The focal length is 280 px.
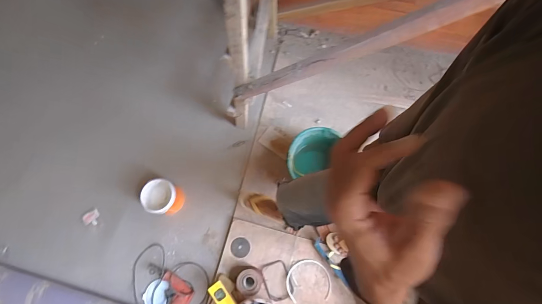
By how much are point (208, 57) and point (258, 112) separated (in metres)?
0.47

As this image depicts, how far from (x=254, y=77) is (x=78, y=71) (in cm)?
130.3

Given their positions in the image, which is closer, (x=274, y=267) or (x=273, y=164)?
(x=274, y=267)

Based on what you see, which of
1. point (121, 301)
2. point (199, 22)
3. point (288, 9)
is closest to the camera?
point (121, 301)

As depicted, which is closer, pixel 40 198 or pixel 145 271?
pixel 145 271

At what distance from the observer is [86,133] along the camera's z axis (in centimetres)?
177.2

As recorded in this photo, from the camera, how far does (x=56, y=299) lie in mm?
1233

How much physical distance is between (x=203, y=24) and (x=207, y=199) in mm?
991

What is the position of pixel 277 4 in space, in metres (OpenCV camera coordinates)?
(0.032, -0.766, 1.455)

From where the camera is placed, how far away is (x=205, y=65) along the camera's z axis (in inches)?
67.90

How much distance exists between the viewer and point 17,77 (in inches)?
74.62

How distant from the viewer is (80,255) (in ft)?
4.50

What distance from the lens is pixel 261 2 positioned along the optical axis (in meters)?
1.40

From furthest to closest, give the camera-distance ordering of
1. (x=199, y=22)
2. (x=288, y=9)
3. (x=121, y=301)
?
(x=199, y=22), (x=288, y=9), (x=121, y=301)

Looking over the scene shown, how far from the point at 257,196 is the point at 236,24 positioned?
746 mm

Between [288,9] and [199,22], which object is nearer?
[288,9]

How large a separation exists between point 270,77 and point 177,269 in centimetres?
99.2

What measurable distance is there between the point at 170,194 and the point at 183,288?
1.427ft

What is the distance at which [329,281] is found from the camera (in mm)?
1294

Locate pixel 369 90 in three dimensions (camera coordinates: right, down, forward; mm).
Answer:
(545, -341, 1552)

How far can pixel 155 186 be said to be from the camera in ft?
4.36

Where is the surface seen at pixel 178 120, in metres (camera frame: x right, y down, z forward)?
(-0.481, -0.163, 1.467)

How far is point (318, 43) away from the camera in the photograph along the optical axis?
65.56 inches
